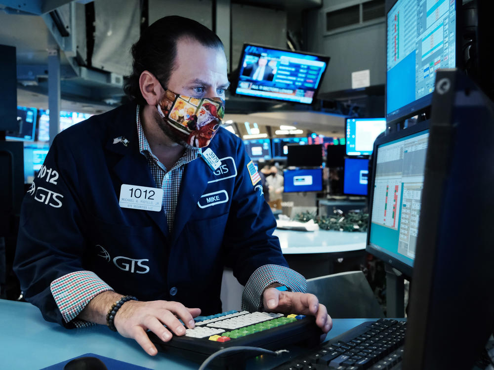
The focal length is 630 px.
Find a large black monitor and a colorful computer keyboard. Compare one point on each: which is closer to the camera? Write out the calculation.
Large black monitor: pixel (397, 196), depth ≈ 131.9 cm
Colorful computer keyboard: pixel (240, 334), depth ≈ 102.8 cm
Compare the depths: 102.8 < 131.9
Closer to the camera: colorful computer keyboard
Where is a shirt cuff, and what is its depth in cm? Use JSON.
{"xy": [267, 280], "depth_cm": 137.1}
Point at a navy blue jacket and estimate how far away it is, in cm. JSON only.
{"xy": [141, 236], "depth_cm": 142.2}
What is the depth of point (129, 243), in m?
1.415
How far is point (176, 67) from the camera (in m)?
1.509
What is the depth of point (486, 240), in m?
0.799
